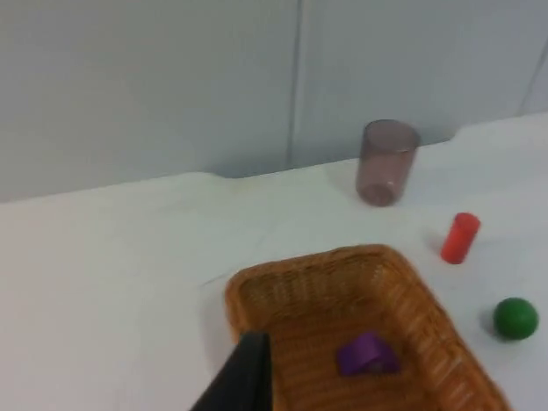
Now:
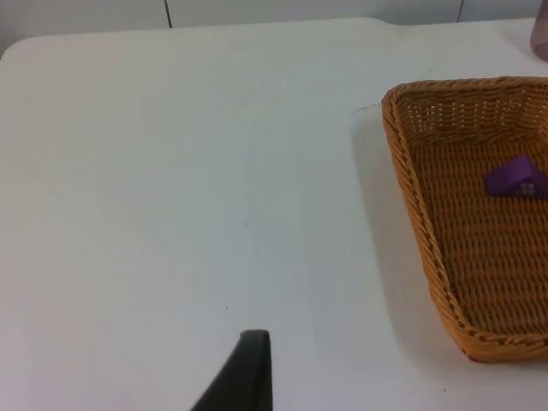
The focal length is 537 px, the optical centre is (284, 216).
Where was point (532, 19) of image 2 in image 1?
[356, 160]
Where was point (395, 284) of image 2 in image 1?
out of view
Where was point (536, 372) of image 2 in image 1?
out of view
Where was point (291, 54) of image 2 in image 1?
[124, 223]
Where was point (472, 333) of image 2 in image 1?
out of view
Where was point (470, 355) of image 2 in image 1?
out of view
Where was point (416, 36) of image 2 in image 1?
[251, 189]
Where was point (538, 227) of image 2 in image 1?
[393, 407]
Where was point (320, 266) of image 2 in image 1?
out of view
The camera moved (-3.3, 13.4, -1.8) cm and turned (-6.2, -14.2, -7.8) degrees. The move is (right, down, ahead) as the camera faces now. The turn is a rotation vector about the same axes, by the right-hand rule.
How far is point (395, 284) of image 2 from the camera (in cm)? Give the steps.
Match in image 1: out of view, so can't triangulate
Depth ≈ 47.2 cm
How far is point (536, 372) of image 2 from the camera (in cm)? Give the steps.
Match in image 1: out of view, so can't triangulate
Depth ≈ 41.8 cm
